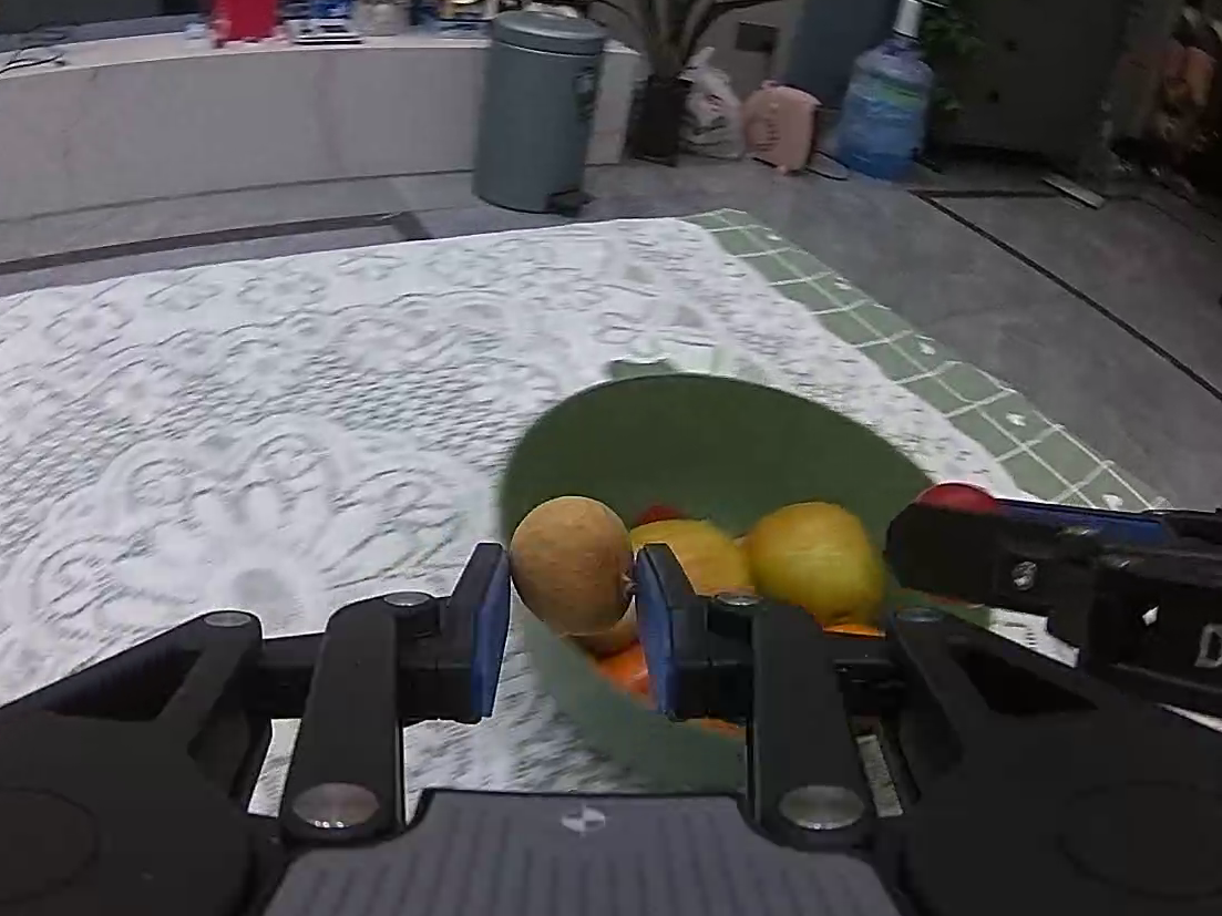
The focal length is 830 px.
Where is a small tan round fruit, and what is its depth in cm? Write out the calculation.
Location: (567, 551)
Opposite edges: (570, 496), (570, 634)
Span in pixels = 634 - 496 = 138 px
True span ≈ 2.6 cm
Depth = focal length · true span / span in pixels = 830 · 2.6 / 138 = 15.6 cm
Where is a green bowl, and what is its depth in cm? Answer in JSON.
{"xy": [728, 451], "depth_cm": 39.1}
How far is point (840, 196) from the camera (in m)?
2.248
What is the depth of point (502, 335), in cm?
54.2
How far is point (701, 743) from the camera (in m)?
0.228
